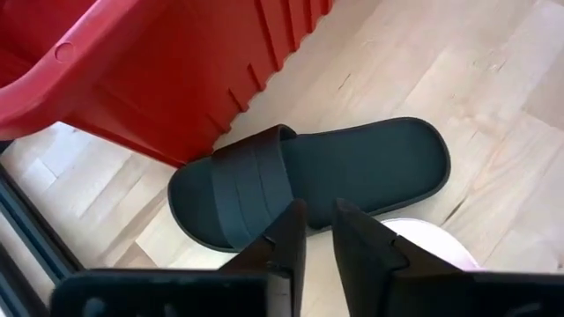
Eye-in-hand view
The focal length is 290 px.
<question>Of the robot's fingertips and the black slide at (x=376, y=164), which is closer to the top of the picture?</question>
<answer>The black slide at (x=376, y=164) is closer to the top edge than the robot's fingertips.</answer>
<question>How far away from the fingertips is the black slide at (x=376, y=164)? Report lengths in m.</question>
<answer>The gap is 0.166 metres.</answer>
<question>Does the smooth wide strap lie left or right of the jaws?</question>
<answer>Hmm, left.</answer>
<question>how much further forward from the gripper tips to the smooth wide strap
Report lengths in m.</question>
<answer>0.111 metres.</answer>
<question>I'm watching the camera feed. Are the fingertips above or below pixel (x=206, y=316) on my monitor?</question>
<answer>The fingertips appear above pixel (x=206, y=316) in the image.</answer>
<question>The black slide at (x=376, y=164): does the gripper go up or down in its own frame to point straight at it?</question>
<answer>Go down.</answer>
